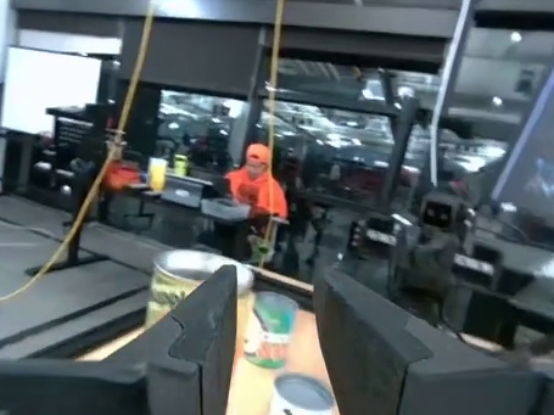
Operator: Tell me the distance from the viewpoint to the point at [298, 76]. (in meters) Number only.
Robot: 3.37
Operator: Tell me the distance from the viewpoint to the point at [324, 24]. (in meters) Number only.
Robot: 2.66
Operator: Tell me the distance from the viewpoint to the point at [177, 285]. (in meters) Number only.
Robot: 0.24
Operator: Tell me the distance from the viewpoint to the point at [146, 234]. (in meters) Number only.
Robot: 4.13
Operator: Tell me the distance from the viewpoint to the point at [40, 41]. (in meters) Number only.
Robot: 3.63
